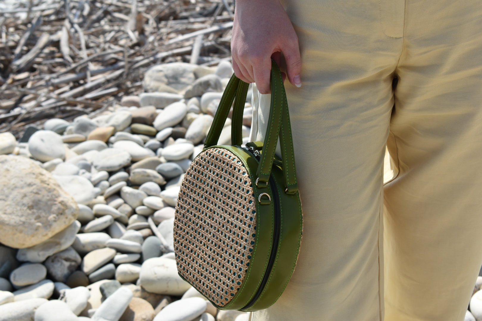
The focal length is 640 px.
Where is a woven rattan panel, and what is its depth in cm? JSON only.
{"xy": [214, 224], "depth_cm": 84.4}
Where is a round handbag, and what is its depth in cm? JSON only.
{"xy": [241, 210], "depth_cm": 80.9}
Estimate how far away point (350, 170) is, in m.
0.826
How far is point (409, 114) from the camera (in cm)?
84.8
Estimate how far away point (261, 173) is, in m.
0.806
